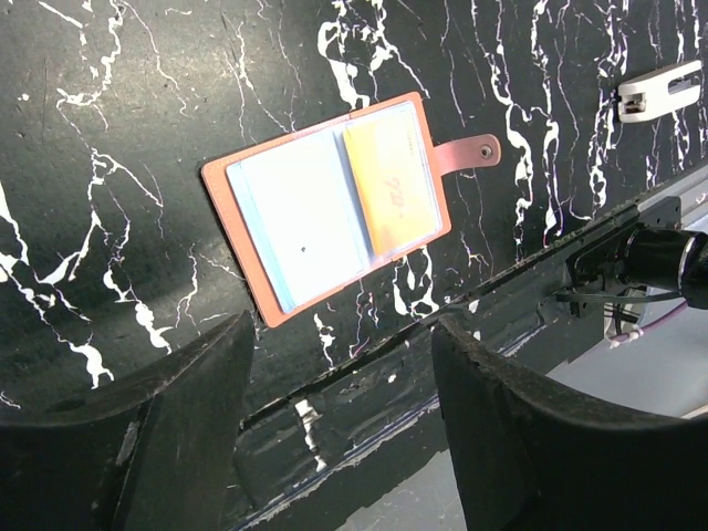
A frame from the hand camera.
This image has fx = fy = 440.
The surface at x=180, y=100 has a depth from the camera of 22.6 cm.
The surface at x=429, y=211 has a depth from the camera of 31.1 cm.
The surface at x=602, y=138 has a depth from the camera of 41.2 cm.
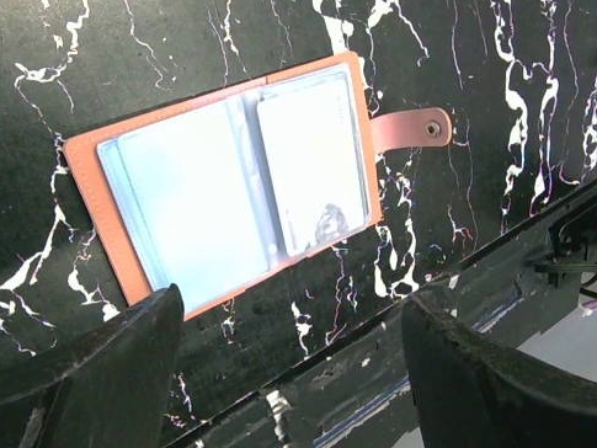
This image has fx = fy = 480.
The surface at x=168, y=22 has a depth from the camera of 21.1 cm.
The surface at x=79, y=388 has a depth from the camera of 7.9 cm.
The surface at x=308, y=32 has a depth from the camera of 24.9 cm.
